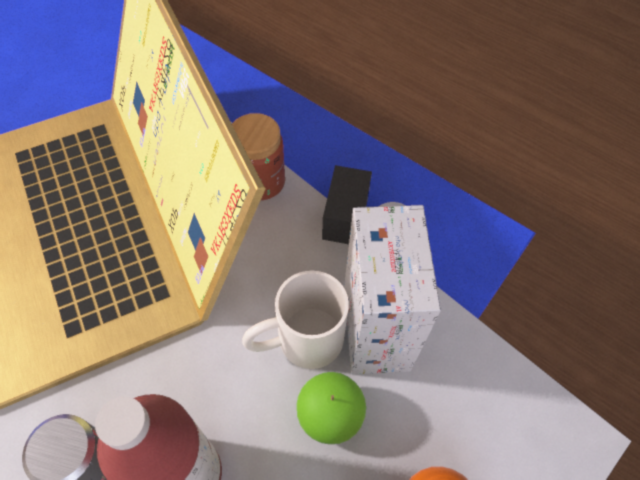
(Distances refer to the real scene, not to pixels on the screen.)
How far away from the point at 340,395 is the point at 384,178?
29.9 centimetres

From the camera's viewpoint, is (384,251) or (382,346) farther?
(382,346)

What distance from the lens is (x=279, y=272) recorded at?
662mm

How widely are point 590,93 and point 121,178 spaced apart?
1.70m

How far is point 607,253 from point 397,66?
882 millimetres

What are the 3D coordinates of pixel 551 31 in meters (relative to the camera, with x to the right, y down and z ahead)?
(0.808, -0.727, 2.058)

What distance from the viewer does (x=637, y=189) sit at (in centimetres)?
173.2

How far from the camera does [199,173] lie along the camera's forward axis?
1.837ft

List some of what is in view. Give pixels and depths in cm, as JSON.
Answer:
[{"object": "bottle", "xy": [153, 441], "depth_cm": 38.7}, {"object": "mug", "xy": [307, 315], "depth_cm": 63.2}]

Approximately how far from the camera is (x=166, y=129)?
0.62 meters

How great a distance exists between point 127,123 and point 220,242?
27.5 centimetres

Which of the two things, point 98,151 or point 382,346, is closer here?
point 382,346

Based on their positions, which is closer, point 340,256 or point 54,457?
point 54,457

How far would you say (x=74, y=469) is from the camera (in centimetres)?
43.1

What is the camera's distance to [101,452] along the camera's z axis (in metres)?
0.41

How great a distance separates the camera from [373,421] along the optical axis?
1.911ft

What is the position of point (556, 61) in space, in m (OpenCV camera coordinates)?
(0.796, -0.601, 1.987)

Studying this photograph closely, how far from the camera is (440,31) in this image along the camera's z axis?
6.726 ft
